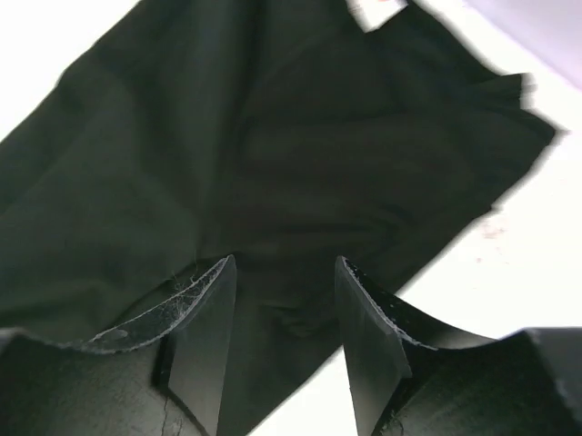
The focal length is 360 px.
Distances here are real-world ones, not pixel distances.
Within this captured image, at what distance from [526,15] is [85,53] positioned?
258 millimetres

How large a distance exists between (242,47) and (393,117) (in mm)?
99

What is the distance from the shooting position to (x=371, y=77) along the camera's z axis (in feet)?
0.699

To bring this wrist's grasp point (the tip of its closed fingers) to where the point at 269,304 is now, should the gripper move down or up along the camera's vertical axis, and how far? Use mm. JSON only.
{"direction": "down", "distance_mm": 29}

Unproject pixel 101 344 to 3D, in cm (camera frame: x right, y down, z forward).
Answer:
(-3.4, 2.3, 6.4)

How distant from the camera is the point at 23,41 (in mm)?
208

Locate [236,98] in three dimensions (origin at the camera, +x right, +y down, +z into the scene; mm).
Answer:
(-31, -71, 208)

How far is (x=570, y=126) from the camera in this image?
219 mm

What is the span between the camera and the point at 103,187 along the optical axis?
0.674 feet

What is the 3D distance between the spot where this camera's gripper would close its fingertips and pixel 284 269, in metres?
0.059

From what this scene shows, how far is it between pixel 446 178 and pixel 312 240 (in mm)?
88

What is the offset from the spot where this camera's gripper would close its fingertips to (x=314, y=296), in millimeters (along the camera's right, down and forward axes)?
(16, 25, 59)

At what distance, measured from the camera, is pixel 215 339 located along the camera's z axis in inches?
4.15

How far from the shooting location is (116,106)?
0.207 metres

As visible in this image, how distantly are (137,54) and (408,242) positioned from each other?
196 millimetres

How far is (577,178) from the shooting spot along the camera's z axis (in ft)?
0.718

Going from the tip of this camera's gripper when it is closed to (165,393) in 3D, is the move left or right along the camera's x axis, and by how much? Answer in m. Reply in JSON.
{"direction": "left", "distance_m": 0.021}

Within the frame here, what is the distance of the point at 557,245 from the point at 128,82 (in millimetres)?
278

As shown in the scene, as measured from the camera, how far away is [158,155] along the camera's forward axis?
0.676 feet

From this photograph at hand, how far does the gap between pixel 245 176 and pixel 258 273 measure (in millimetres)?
57

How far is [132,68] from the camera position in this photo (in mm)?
208

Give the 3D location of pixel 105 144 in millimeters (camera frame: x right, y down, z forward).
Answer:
(-107, -43, 206)
